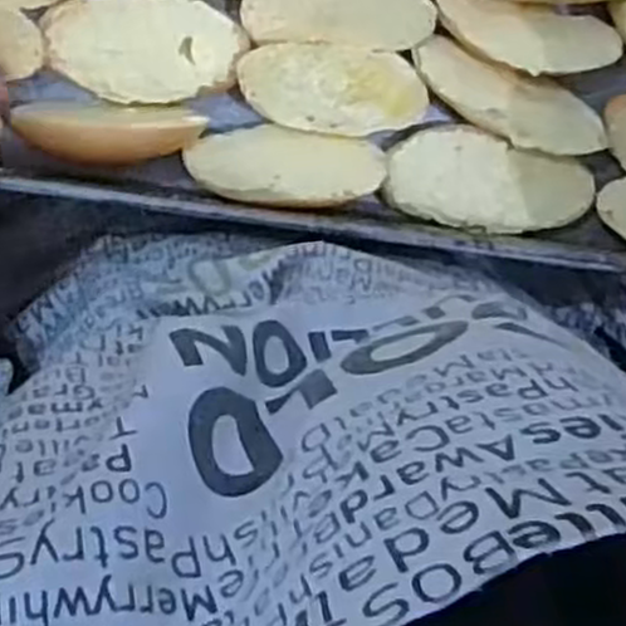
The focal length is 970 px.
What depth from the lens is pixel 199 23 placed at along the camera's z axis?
0.413 metres

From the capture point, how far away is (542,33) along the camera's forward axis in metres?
0.435

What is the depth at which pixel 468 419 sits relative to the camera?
0.204 m

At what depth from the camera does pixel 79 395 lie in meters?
0.269

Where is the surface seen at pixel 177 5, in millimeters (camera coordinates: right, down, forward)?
(-60, -136, 411)

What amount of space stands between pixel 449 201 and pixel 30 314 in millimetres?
192

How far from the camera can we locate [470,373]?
225mm

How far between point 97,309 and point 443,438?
0.207m

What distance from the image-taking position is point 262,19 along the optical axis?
0.419m

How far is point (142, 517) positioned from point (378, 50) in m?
0.272

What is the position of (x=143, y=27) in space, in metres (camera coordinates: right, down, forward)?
(-0.075, -0.126, 0.412)

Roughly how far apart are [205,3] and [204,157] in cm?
7.0

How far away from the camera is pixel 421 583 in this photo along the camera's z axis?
0.158 meters

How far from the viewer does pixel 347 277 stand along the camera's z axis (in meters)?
0.372

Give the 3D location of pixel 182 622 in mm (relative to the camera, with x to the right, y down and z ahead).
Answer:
(-27, 63, 213)

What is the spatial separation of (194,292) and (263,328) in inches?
3.90

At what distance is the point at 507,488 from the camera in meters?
0.176

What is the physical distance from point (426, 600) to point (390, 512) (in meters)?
0.029
